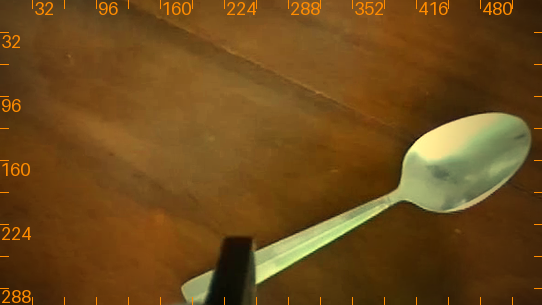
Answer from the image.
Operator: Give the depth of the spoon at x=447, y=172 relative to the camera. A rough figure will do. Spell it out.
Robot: twenty-eight centimetres
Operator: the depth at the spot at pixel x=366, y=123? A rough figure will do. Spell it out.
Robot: twenty-nine centimetres
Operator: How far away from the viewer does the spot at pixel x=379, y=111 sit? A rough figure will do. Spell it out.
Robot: twenty-nine centimetres
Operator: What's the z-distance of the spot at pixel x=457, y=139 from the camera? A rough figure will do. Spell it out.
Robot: twenty-eight centimetres
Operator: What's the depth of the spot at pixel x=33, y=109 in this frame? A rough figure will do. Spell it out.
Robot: thirty-one centimetres
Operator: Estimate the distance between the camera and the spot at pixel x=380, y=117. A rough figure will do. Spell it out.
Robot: twenty-nine centimetres
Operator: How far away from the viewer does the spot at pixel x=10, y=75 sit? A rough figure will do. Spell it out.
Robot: thirty-one centimetres
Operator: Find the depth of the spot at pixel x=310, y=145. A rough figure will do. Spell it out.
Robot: twenty-nine centimetres
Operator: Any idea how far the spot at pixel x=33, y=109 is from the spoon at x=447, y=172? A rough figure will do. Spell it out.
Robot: eighteen centimetres
